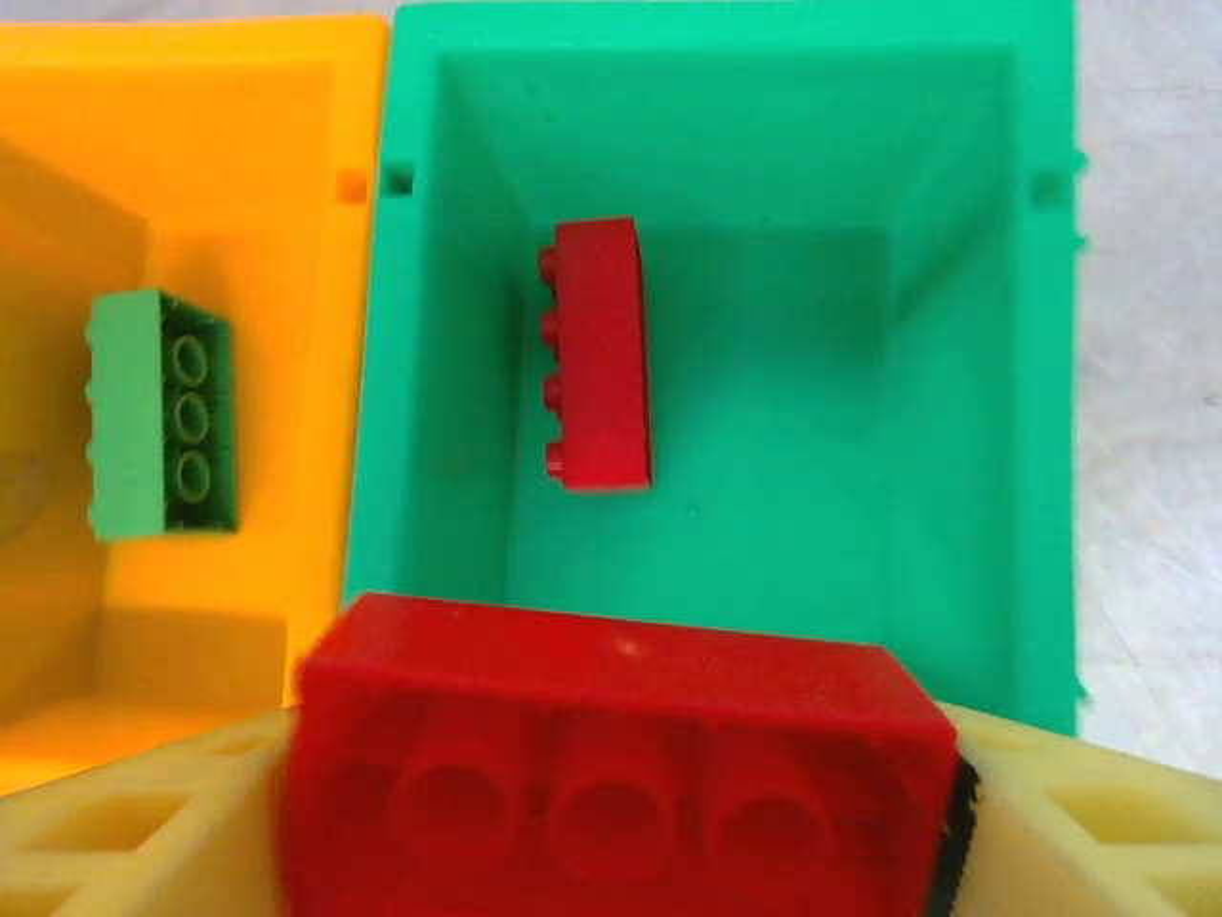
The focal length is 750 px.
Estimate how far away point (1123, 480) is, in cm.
18.8
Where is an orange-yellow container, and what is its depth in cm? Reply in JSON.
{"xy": [188, 161], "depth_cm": 18.8}
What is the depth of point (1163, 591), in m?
0.18
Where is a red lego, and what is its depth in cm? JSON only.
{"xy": [499, 763], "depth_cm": 6.6}
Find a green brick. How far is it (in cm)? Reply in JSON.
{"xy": [159, 392], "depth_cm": 18.7}
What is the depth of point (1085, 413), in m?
0.19
